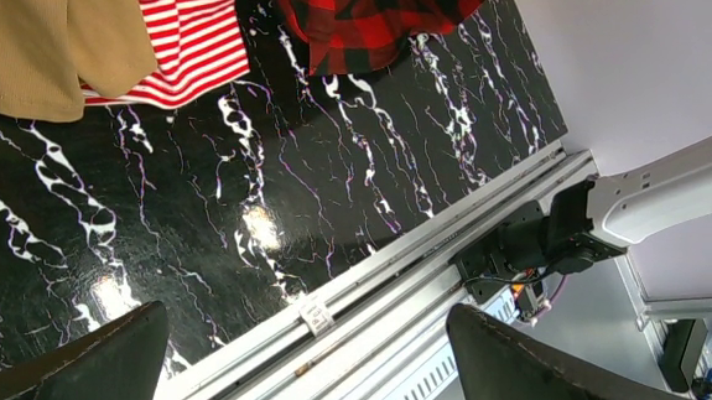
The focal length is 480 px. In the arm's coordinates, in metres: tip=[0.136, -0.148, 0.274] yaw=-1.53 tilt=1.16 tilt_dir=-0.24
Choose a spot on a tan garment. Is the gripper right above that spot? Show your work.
Tan garment: at (52, 13)
Where the gripper would land: (124, 332)
Gap right in the image ≈ -0.079 m
Gap up in the image ≈ 0.187 m
Image right, in the arm's axes = (cos(yaw), sin(yaw)) = (cos(-1.53), sin(-1.53)) = (0.041, -0.999)
Image up, in the arm's axes = (-sin(yaw), cos(yaw)) = (0.999, 0.041)
Move = gap right · image right + gap up · image up = -0.079 · (0.041, -0.999) + 0.187 · (0.999, 0.041) = (0.184, 0.087) m
Target = tip + move = (0.136, -0.148) + (0.184, 0.087) = (0.320, -0.061) m
Distance to move = √(0.184² + 0.087²) = 0.204 m
Lined up (within 0.02 m)? 0.204 ≥ 0.02, so no
